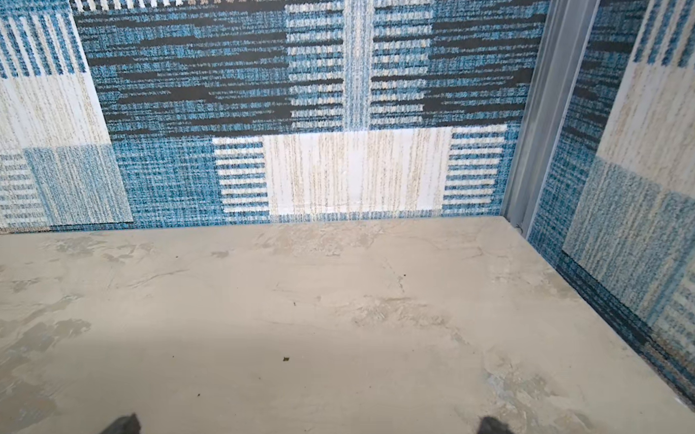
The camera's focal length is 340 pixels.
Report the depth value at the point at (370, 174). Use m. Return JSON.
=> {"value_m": 0.503}
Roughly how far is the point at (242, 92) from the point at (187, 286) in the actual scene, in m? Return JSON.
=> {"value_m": 0.242}
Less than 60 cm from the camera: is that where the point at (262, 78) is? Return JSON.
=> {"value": true}
